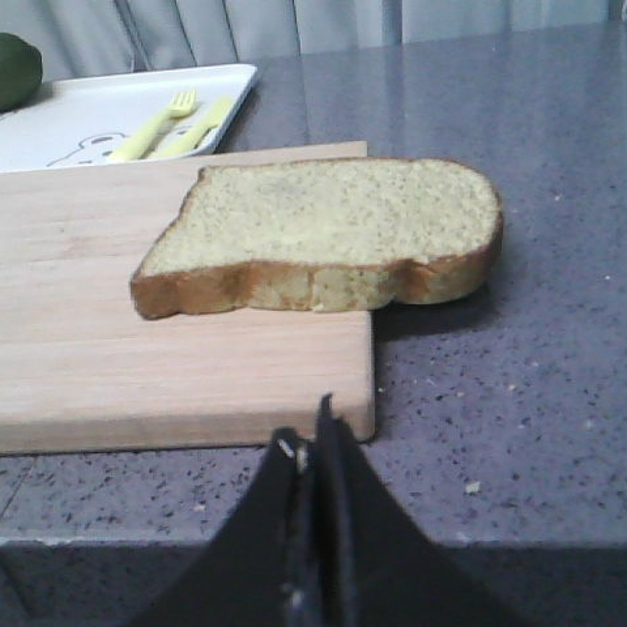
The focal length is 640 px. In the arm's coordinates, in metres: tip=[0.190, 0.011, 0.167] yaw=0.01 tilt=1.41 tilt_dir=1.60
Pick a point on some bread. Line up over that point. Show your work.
Bread: pixel (363, 231)
Spot straight below the gripper: below the picture
Error right in the picture: about 0.019 m
Error up in the picture: about 0.155 m
Picture right, in the arm's axes = (cos(yaw), sin(yaw)) = (cos(0.01), sin(0.01)) = (1.000, 0.010)
Picture up, in the arm's axes = (-sin(yaw), cos(yaw)) = (-0.010, 1.000)
Move = error right * picture right + error up * picture up = 0.019 * (1.000, 0.010) + 0.155 * (-0.010, 1.000) = (0.017, 0.155) m
New position = tip + move = (0.190, 0.011) + (0.017, 0.155) = (0.207, 0.166) m
Length of the move = sqrt(0.017^2 + 0.155^2) = 0.156 m
Already lined up (within 0.02 m)? 0.156 >= 0.02, so no
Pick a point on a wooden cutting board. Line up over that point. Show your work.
Wooden cutting board: pixel (21, 352)
Spot straight below the gripper: below the picture
Error right in the picture: about -0.116 m
Error up in the picture: about 0.117 m
Picture right, in the arm's axes = (cos(yaw), sin(yaw)) = (cos(0.01), sin(0.01)) = (1.000, 0.010)
Picture up, in the arm's axes = (-sin(yaw), cos(yaw)) = (-0.010, 1.000)
Move = error right * picture right + error up * picture up = -0.116 * (1.000, 0.010) + 0.117 * (-0.010, 1.000) = (-0.117, 0.116) m
New position = tip + move = (0.190, 0.011) + (-0.117, 0.116) = (0.073, 0.127) m
Length of the move = sqrt((-0.117)^2 + 0.116^2) = 0.165 m
Already lined up (within 0.02 m)? 0.165 >= 0.02, so no
